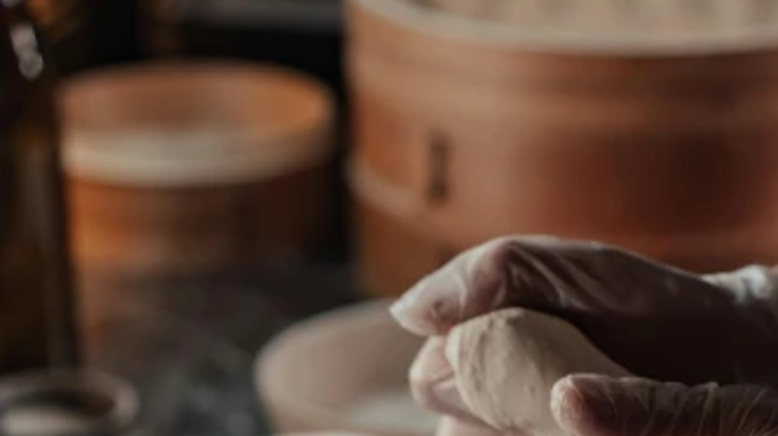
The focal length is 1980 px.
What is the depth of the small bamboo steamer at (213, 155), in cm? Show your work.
Edges: (62, 160), (332, 160)
Actual size ≈ 36.1 cm
Size in pixels = 332 - 62 = 270 px
Depth = focal length × actual size / size in pixels = 1980 × 36.1 / 270 = 264.7 cm
